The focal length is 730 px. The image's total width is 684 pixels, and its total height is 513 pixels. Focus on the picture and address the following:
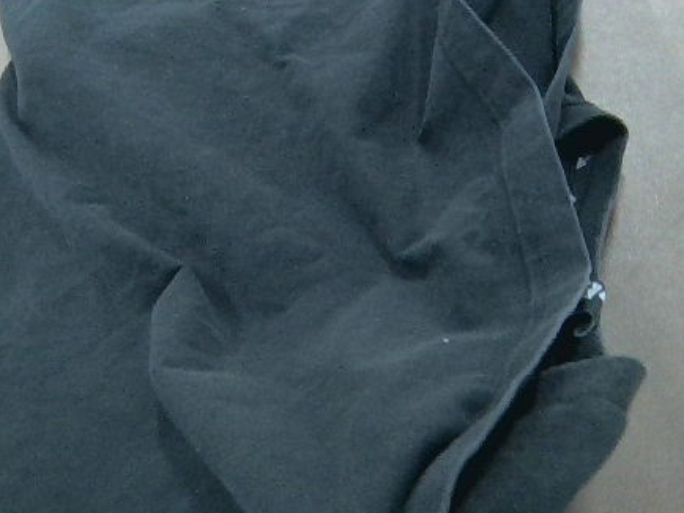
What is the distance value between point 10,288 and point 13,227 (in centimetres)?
3.9

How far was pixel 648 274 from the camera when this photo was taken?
1.022 ft

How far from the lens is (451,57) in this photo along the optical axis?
13.75 inches

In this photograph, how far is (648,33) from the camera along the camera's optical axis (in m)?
0.36

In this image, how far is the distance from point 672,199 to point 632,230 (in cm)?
2.2

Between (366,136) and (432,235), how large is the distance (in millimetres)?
65

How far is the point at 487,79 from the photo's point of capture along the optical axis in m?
0.34

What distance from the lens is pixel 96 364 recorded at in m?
0.35

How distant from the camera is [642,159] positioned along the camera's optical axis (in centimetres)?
33.5

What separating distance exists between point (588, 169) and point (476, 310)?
8.6 centimetres

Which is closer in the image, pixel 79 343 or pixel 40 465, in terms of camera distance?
pixel 40 465

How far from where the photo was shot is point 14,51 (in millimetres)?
455

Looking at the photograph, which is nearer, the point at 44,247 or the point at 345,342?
the point at 345,342

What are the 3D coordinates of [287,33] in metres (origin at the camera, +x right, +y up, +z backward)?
(-0.031, 0.125, -0.412)

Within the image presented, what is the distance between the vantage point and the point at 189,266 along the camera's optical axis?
0.36m

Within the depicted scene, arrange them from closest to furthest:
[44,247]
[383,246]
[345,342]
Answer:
[345,342] → [383,246] → [44,247]

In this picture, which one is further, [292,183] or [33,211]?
[33,211]

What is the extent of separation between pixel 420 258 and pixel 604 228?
79mm

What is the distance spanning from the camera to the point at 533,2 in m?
0.38

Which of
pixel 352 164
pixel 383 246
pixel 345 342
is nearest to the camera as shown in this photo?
pixel 345 342

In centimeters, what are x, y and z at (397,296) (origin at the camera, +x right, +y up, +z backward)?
(2.4, -1.8, -32.1)

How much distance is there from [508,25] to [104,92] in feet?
0.74

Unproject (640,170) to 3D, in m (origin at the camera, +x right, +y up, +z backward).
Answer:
(0.132, 0.038, -0.333)
